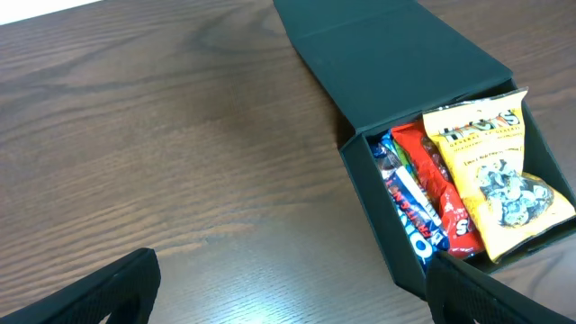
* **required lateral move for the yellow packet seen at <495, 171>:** right
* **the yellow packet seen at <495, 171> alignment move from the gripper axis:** right by 22.4 cm / down by 7.6 cm
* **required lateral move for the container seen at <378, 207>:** right
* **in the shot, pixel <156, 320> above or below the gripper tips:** below
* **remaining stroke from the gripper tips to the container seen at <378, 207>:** 20.4 cm
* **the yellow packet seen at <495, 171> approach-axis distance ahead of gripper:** 20.9 cm
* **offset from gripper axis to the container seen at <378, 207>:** right by 10.0 cm / down by 11.9 cm
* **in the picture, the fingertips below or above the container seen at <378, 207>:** below
